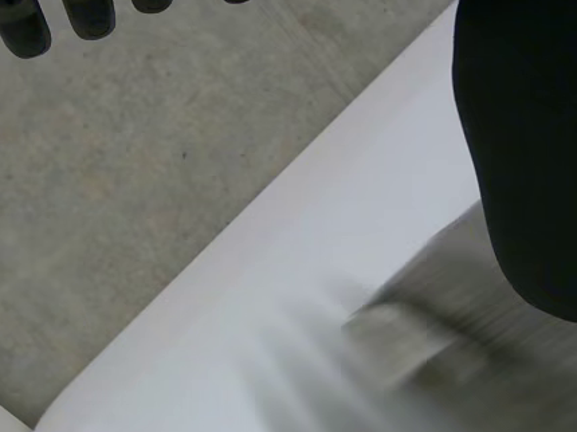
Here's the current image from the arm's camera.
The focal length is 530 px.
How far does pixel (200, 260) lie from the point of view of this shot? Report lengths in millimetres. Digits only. 624
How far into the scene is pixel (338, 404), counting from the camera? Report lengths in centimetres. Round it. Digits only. 27
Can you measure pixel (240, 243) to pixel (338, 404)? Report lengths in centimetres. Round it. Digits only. 32
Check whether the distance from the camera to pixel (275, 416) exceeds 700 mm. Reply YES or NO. NO
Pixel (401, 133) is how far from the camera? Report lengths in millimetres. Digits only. 490
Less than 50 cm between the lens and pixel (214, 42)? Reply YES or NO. NO
